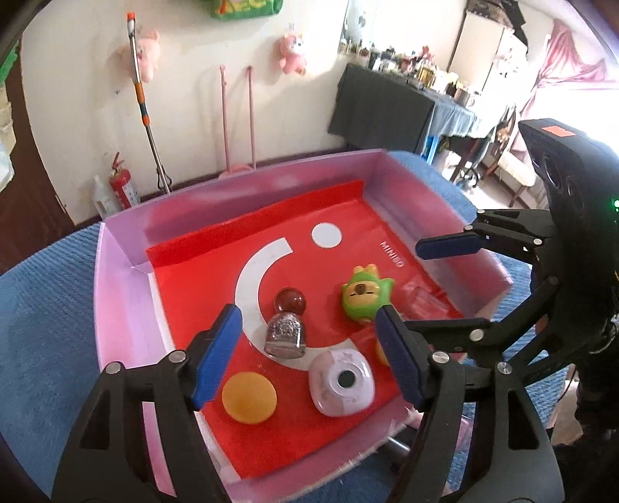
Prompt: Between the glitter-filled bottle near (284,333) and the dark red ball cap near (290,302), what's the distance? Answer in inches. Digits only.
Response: 1.1

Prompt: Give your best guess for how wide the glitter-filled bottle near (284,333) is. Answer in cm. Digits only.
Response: 2.6

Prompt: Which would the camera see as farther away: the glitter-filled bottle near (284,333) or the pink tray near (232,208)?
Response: pink tray

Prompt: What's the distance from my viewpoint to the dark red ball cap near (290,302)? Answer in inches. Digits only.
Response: 7.1

